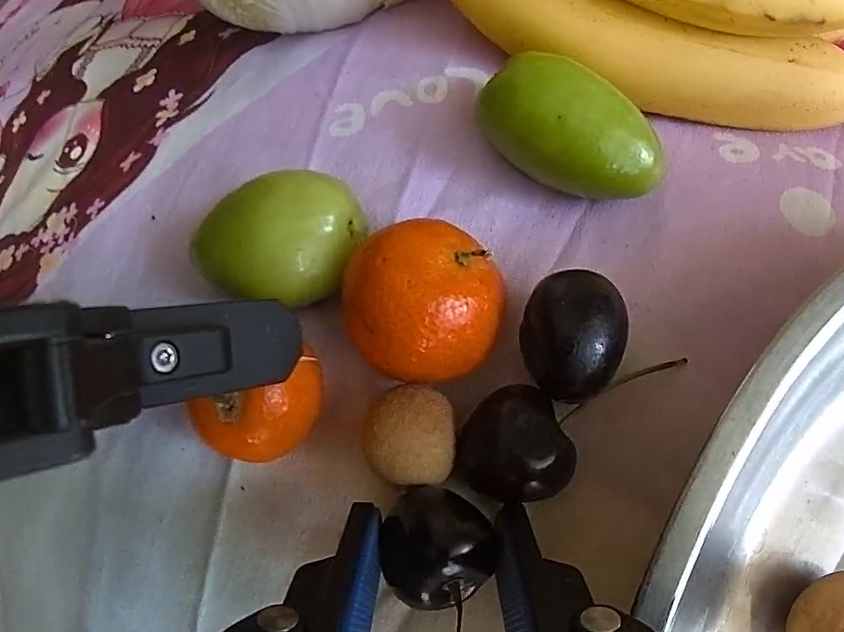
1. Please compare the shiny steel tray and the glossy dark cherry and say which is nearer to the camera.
Between the shiny steel tray and the glossy dark cherry, the one closer to the camera is the shiny steel tray.
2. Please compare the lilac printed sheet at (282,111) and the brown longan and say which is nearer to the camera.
Between the lilac printed sheet and the brown longan, the one closer to the camera is the brown longan.
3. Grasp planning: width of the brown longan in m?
The breadth of the brown longan is about 0.023m.
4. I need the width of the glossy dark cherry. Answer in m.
The span of the glossy dark cherry from edge to edge is 0.027m.
